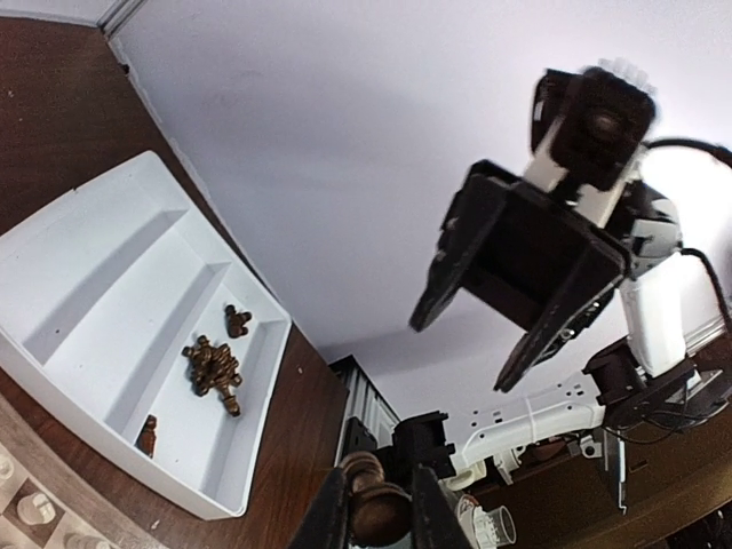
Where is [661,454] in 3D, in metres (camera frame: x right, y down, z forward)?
(1.982, 1.167, 1.989)

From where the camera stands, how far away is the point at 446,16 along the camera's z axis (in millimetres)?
430

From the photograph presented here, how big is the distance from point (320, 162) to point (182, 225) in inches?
8.69

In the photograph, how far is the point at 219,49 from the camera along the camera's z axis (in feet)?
1.513

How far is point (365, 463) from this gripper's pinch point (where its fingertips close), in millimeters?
14

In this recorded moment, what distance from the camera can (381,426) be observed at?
641 millimetres

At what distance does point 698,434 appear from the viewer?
1.897m

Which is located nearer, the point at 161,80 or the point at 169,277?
the point at 169,277

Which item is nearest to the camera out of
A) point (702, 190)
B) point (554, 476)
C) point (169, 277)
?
point (169, 277)

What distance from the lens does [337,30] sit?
0.448 m

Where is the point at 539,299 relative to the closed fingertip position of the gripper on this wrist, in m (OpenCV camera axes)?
(0.086, -0.046, 0.100)

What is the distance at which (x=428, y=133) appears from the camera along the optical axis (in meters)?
0.504

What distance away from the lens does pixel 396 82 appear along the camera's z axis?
476mm

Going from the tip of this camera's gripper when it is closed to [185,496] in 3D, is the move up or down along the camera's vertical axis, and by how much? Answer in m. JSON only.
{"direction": "down", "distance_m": 0.104}

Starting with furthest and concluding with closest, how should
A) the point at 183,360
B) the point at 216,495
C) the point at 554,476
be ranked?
the point at 554,476, the point at 183,360, the point at 216,495

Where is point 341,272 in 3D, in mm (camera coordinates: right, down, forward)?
(-53, -21, 600)

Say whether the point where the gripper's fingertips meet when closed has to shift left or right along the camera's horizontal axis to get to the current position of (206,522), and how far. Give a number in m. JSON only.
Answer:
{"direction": "left", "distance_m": 0.143}

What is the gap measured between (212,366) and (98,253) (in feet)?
0.507

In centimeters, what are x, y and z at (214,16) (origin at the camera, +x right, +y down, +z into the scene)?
(-23.7, -39.7, 43.8)

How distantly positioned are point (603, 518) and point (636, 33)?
271.6 centimetres

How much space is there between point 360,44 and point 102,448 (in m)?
0.536

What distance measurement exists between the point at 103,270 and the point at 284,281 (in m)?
0.341

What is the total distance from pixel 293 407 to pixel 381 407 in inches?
10.14

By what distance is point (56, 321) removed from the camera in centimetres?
22.1

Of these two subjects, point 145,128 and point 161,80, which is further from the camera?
point 161,80

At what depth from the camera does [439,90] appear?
47.7 cm

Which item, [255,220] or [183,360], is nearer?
[183,360]
